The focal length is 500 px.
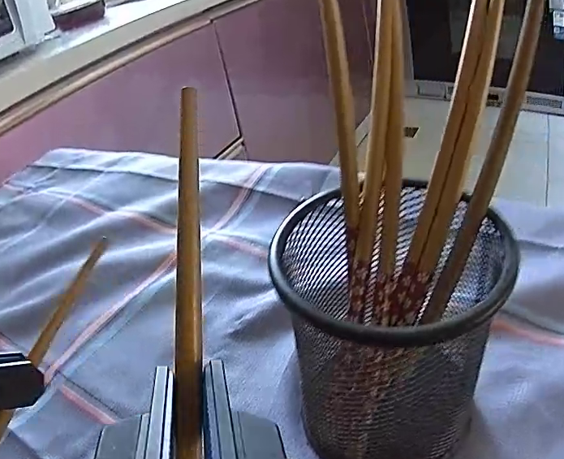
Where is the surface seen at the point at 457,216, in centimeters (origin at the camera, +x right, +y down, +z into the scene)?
(7.1, -0.6, 19.2)

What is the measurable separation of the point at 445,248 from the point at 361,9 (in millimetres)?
2002

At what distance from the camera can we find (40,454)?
220 millimetres

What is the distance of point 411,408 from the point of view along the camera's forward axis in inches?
6.56

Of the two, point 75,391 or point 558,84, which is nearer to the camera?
point 75,391

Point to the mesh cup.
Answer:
[393, 347]

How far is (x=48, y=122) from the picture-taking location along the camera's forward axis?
720mm

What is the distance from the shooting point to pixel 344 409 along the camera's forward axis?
17.8 cm

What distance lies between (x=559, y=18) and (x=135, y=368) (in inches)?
90.66

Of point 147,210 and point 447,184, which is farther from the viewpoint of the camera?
point 147,210

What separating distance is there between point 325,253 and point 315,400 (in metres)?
0.061

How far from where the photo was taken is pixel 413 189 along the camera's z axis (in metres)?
0.204

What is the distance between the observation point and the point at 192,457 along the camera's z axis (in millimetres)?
103

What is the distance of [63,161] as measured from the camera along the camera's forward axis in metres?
0.517

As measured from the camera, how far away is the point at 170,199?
404mm

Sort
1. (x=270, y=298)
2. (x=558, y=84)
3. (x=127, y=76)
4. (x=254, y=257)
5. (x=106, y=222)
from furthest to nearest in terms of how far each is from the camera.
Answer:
1. (x=558, y=84)
2. (x=127, y=76)
3. (x=106, y=222)
4. (x=254, y=257)
5. (x=270, y=298)

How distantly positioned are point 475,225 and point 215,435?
13.0cm

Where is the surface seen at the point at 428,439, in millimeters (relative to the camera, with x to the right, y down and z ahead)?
(61, 82, 181)
